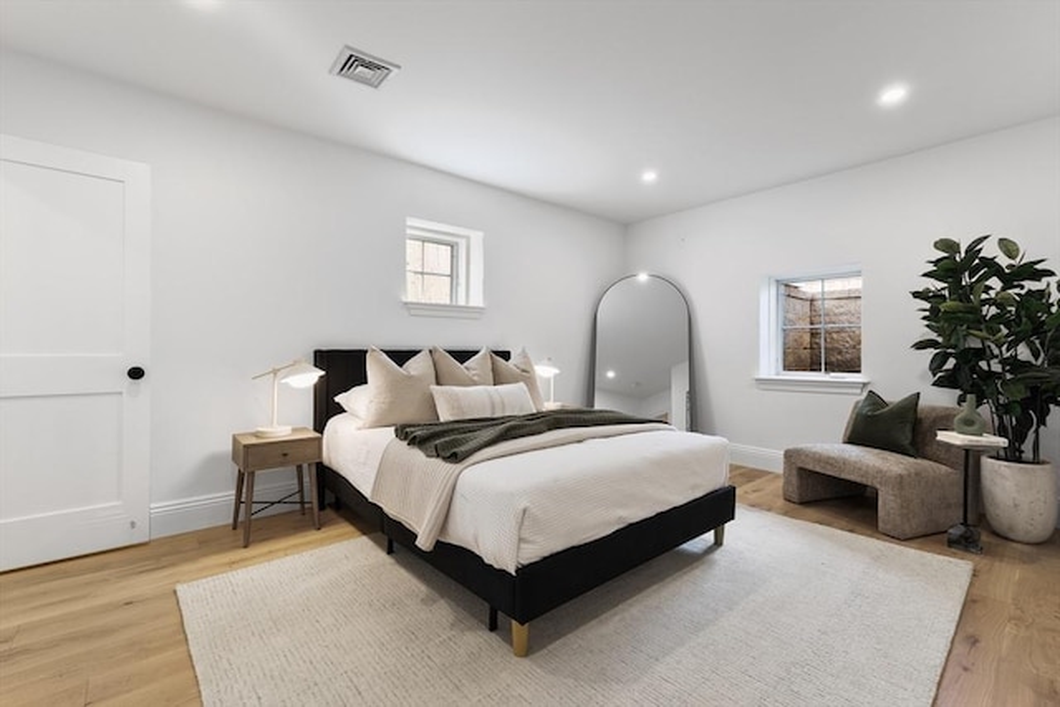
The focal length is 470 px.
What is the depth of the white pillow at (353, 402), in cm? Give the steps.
Opposite edges: (362, 384), (362, 420)
True size ≈ 23.4 cm
Apparent size = 420 − 384 = 36 px
Distance = focal length × true size / apparent size = 470 × 23.4 / 36 = 305.5 cm
